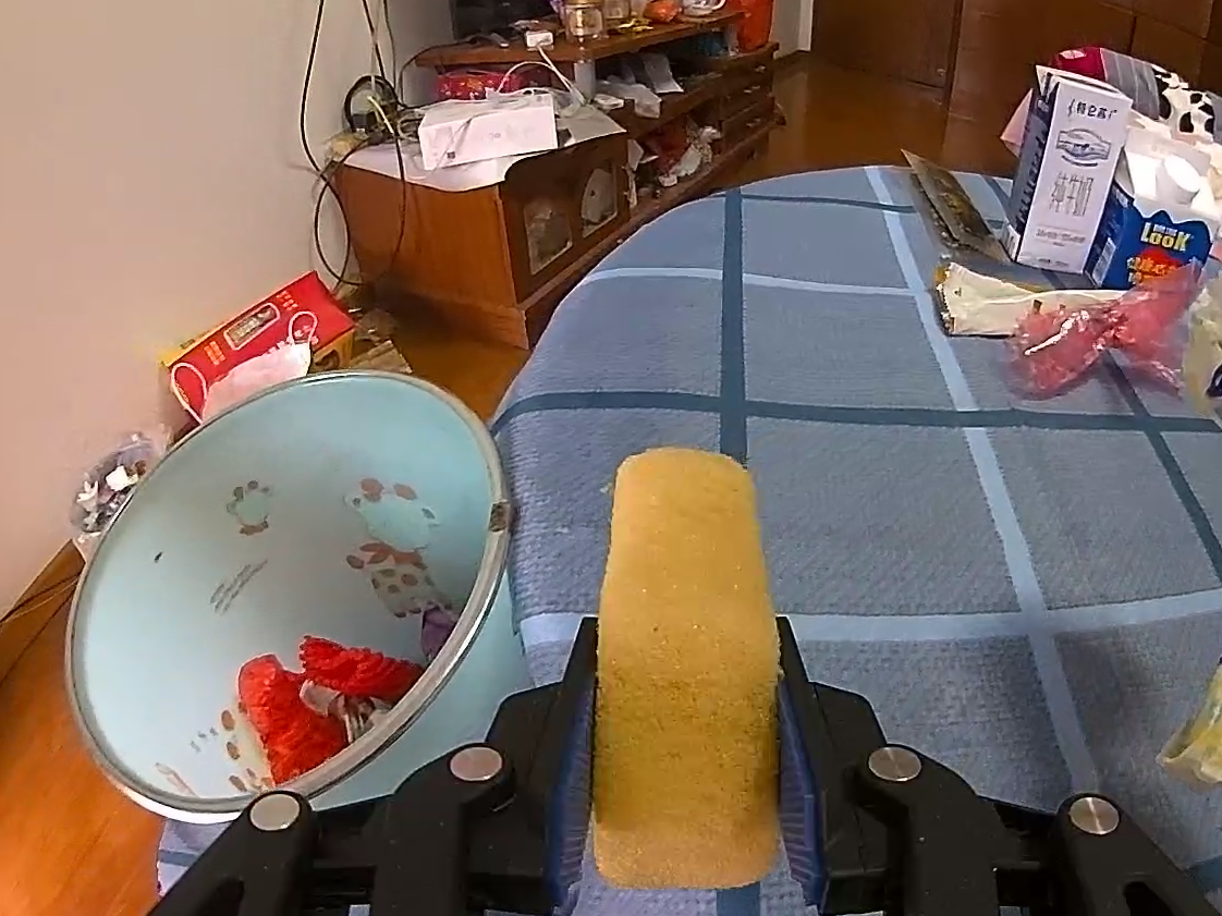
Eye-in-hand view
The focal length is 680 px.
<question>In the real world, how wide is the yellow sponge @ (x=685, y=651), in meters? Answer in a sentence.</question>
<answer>Edge to edge, the yellow sponge @ (x=685, y=651) spans 0.03 m.</answer>
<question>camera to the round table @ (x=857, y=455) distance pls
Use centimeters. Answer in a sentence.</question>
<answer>The z-distance from the camera to the round table @ (x=857, y=455) is 26 cm.</answer>
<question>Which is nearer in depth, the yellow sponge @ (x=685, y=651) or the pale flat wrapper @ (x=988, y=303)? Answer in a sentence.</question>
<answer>Between the yellow sponge @ (x=685, y=651) and the pale flat wrapper @ (x=988, y=303), the one that comes first in depth is the yellow sponge.</answer>
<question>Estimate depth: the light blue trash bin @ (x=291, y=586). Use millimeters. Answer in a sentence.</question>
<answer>Along the camera's viewing axis, the light blue trash bin @ (x=291, y=586) is 347 mm out.</answer>
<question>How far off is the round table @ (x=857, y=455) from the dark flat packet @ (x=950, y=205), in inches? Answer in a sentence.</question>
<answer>The real-world distance between the dark flat packet @ (x=950, y=205) and the round table @ (x=857, y=455) is approximately 10 in.</answer>
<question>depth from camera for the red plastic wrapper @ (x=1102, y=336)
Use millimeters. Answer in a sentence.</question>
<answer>From the lens, the red plastic wrapper @ (x=1102, y=336) is about 289 mm away.</answer>
